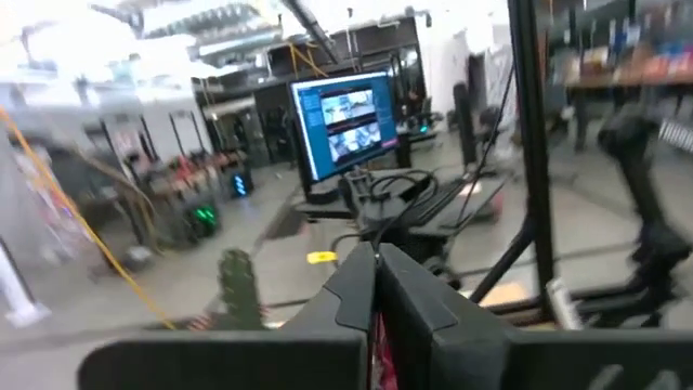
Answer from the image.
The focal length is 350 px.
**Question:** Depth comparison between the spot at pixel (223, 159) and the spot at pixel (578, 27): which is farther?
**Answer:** The spot at pixel (223, 159) is more distant.

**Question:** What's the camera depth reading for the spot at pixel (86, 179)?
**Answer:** 4.12 metres.

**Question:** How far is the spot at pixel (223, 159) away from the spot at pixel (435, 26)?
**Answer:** About 3.46 metres, straight-line.

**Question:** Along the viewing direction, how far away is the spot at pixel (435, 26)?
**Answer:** The depth is 4.33 metres.

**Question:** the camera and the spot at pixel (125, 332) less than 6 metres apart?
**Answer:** Yes.

